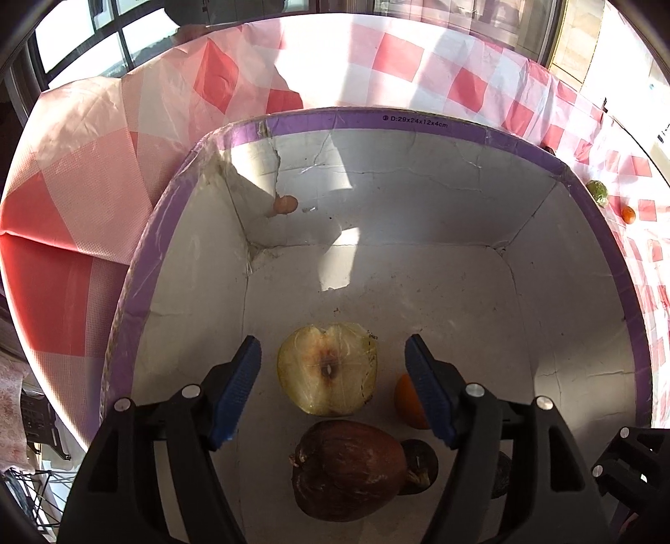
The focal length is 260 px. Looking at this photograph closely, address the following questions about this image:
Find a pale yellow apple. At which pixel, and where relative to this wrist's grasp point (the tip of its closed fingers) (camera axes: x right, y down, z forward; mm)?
[328, 369], offset (-3, 21, 15)

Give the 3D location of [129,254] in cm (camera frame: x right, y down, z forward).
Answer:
(-8.1, -0.8, 7.9)

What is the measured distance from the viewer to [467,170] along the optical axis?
0.493 feet

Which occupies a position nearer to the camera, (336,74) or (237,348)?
(237,348)

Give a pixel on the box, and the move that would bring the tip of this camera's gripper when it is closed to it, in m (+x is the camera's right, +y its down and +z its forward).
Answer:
[419,121], offset (0.050, -0.125, -0.005)

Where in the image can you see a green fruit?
(598,193)

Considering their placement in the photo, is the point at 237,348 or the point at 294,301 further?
the point at 294,301

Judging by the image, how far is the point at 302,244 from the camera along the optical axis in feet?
0.701

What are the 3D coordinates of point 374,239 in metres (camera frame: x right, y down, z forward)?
(0.034, -0.030, 0.213)

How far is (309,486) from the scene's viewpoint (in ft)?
0.303

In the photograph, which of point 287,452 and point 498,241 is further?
point 498,241

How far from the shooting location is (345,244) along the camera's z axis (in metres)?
0.215

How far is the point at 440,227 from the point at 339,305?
105 mm

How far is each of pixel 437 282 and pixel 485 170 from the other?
98mm

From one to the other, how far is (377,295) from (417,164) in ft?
0.333

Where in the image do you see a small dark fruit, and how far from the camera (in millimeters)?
(421, 465), 122 millimeters

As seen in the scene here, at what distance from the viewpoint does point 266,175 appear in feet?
0.493

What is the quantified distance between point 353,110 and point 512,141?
10.8cm

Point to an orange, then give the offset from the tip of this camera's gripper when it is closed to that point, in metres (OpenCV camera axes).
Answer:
(408, 402), offset (0.044, 0.039, 0.003)

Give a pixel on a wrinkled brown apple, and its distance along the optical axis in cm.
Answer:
(350, 469), 9.4 cm

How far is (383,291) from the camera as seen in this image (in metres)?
0.199

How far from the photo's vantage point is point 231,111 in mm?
185

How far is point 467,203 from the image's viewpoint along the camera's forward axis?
175mm
